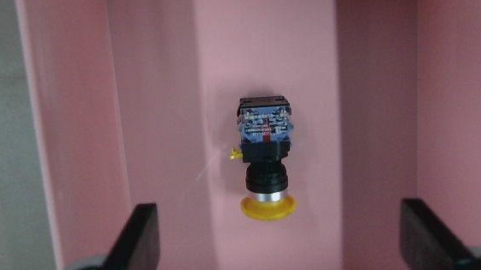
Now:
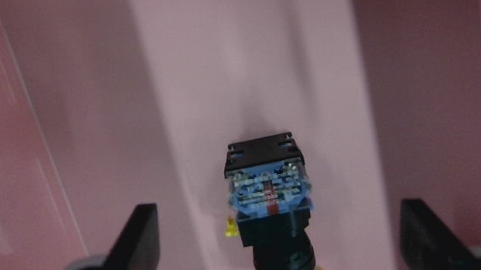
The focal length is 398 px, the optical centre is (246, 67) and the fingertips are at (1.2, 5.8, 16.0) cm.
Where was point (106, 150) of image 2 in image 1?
[155, 90]
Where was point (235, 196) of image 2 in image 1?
[243, 126]
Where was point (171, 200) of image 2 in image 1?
[193, 134]
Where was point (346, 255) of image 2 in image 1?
[308, 191]
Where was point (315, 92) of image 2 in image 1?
[303, 71]
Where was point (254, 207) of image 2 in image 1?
[255, 135]
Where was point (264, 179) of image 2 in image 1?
[264, 116]
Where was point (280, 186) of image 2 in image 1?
[274, 123]
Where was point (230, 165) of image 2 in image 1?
[243, 106]
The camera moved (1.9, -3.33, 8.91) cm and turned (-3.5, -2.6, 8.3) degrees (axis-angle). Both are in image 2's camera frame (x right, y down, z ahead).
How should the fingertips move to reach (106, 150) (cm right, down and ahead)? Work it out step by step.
Same point in image 1: (155, 90)
Lens distortion: small
With the camera's turn undone = (155, 90) rotated by (3.5, 2.6, -8.3) degrees = (176, 77)
Parallax in y = 77 - 150 = -73 px
Pixels from centre = 77 - 67 = 10 px
Depth = (focal length × move down - pixels from centre × move ahead) / parallax = (398 × (-3.33) - 10 × 8.91) / (-73) = (-1325.34 - 89.1) / (-73) = -1414.44 / (-73) = 19.4 cm
Right of the camera = (x - centre x) × depth / focal length = (106 - 246) × 19.4 / 398 = -6.8 cm
Down from the camera = (y - centre y) × depth / focal length = (150 - 67) × 19.4 / 398 = 4.0 cm
From the fingertips = (right, down, depth) - fingertips = (-6.8, 4.0, 19.4) - (1.2, 5.8, 16.0) = (-8.0, -1.8, 3.4) cm
Between the fingers? no
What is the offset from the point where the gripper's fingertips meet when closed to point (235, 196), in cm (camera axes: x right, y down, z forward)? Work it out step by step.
Same point in image 1: (243, 126)
Lens distortion: small
With the camera's turn undone = (243, 126) rotated by (3.5, 2.6, -8.3) degrees = (268, 100)
Parallax in y = 100 - 196 = -96 px
Pixels from centre = 100 - 67 = 33 px
Depth = (focal length × move down - pixels from centre × move ahead) / parallax = (398 × (-3.33) - 33 × 8.91) / (-96) = (-1325.34 - 294.03) / (-96) = -1619.37 / (-96) = 16.9 cm
Right of the camera = (x - centre x) × depth / focal length = (235 - 246) × 16.9 / 398 = -0.5 cm
Down from the camera = (y - centre y) × depth / focal length = (196 - 67) × 16.9 / 398 = 5.5 cm
From the fingertips = (right, down, depth) - fingertips = (-0.5, 5.5, 16.9) - (1.2, 5.8, 16.0) = (-1.7, -0.3, 0.9) cm
Between the fingers? maybe
